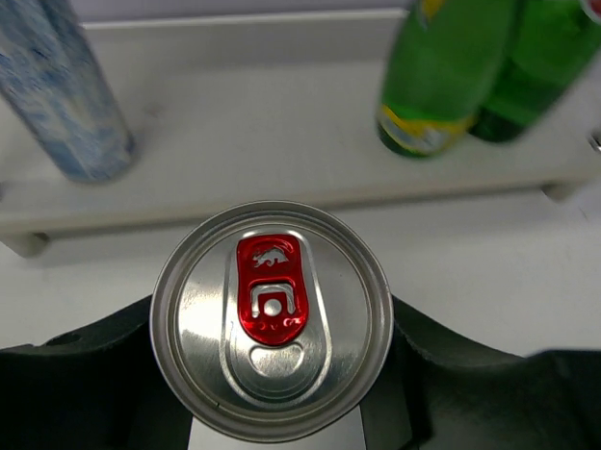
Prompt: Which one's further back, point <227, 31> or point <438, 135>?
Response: point <227, 31>

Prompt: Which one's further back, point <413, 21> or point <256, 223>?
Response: point <413, 21>

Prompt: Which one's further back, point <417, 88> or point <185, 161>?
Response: point <185, 161>

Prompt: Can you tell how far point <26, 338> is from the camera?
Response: 257 mm

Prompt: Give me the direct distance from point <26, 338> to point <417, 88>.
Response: 308 mm

